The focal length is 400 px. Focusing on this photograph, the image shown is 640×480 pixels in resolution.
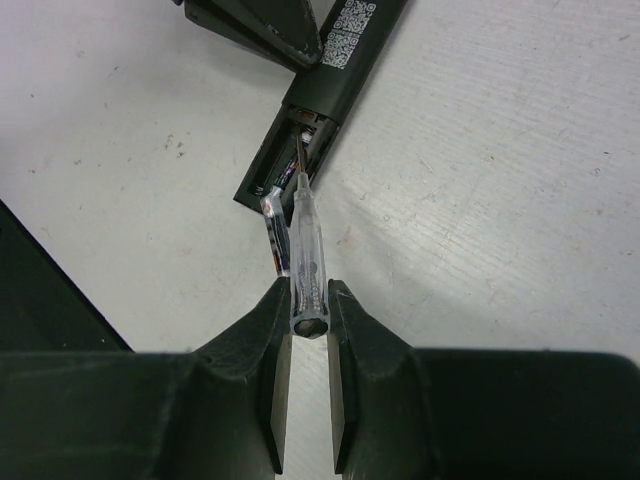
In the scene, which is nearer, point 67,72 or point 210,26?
point 210,26

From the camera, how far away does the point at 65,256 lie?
10.95 inches

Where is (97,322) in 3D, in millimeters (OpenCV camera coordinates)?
(-143, 54, 253)

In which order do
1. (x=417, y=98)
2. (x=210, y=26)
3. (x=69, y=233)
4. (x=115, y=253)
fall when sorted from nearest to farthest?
(x=417, y=98) → (x=210, y=26) → (x=115, y=253) → (x=69, y=233)

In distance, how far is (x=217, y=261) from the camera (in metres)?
0.23

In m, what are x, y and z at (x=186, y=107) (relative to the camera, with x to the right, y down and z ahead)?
(-0.090, -0.089, 0.267)

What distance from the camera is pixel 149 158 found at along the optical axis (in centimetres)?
26.9

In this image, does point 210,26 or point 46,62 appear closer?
point 210,26

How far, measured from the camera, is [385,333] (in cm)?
9.2

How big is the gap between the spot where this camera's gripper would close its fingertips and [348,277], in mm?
50

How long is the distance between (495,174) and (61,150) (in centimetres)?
31.5

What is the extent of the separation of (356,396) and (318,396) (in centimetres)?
14.7

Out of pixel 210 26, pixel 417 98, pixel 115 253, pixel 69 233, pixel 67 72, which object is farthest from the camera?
pixel 67 72

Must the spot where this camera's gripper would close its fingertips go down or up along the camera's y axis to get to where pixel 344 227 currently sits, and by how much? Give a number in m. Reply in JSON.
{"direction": "up", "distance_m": 0.024}

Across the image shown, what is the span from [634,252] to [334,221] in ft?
0.42

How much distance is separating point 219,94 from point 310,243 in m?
0.16

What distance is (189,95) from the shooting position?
269 millimetres

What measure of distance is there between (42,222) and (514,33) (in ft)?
1.10

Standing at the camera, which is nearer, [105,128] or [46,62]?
[105,128]

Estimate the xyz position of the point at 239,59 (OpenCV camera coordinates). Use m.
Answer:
(-0.052, -0.118, 0.259)

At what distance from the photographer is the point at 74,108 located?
316 mm

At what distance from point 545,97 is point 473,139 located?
0.119 ft

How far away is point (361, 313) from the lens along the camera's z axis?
106 mm

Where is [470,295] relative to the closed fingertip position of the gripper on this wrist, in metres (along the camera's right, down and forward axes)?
(0.070, 0.006, 0.023)

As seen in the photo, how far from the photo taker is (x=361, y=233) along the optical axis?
199 millimetres

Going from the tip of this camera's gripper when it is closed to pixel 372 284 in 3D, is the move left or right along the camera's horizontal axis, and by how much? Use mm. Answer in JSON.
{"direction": "right", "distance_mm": 29}

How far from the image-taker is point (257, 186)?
219 mm
